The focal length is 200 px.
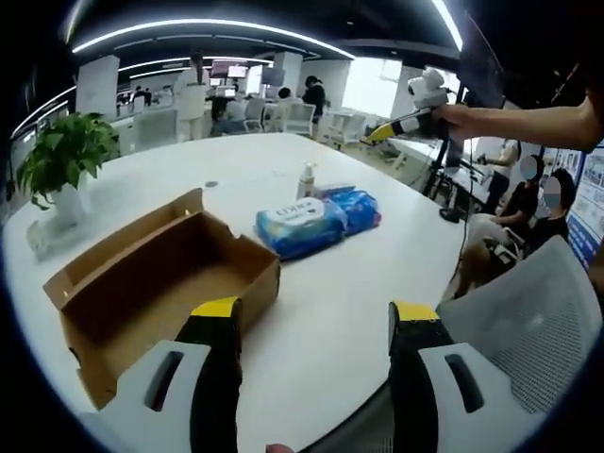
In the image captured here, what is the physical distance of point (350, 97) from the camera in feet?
16.451

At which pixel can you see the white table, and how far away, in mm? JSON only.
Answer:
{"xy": [359, 302], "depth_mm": 292}

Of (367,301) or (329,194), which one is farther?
(329,194)

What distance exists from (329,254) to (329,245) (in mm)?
23

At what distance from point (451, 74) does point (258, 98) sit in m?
4.516

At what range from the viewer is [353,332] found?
0.246 meters

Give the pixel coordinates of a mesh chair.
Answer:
[528,322]

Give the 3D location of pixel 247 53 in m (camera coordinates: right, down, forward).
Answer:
(-2.049, -5.399, 4.642)

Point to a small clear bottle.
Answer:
(307, 178)

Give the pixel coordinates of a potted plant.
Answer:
[66, 156]

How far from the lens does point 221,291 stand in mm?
262

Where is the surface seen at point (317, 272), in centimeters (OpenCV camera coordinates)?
(1.2, 9.1, 33.3)

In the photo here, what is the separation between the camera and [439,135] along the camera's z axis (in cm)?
31.4

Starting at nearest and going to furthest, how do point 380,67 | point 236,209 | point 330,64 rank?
point 236,209, point 380,67, point 330,64

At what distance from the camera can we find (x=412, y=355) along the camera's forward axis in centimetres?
5.7

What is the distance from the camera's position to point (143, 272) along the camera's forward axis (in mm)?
200

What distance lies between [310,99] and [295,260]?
3.523m

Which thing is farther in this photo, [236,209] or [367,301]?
[236,209]

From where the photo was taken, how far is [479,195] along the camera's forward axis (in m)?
0.636

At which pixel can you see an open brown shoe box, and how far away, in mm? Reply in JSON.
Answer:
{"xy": [160, 284], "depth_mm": 231}

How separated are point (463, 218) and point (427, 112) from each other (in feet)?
1.853

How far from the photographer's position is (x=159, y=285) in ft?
0.752
